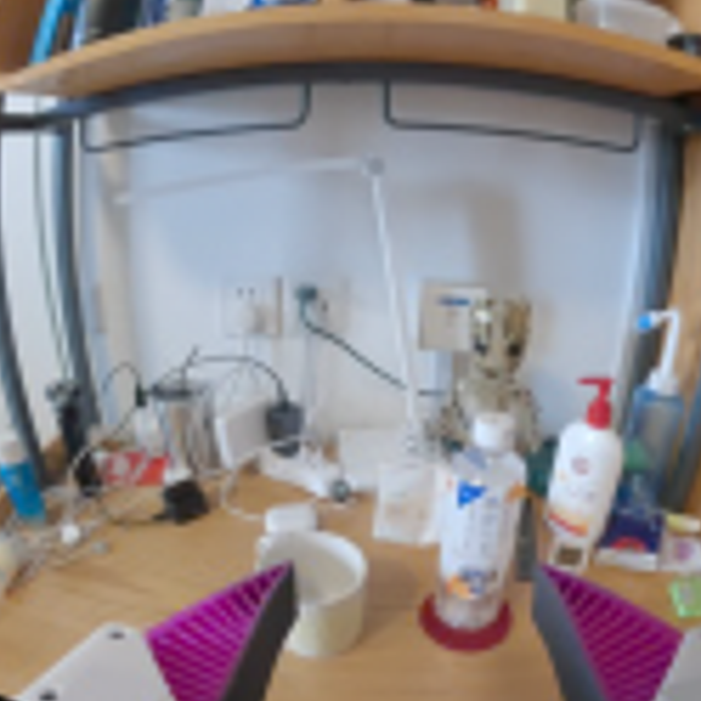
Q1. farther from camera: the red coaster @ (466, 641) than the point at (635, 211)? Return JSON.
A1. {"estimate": false}

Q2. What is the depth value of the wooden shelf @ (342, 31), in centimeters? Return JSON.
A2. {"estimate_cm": 35.8}

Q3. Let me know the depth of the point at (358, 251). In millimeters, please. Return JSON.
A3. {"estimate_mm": 642}

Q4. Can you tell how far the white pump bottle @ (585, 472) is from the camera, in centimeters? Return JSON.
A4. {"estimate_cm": 45.7}

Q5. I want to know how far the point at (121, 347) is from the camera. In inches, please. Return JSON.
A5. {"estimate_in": 28.2}

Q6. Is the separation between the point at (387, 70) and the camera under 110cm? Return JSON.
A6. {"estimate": true}

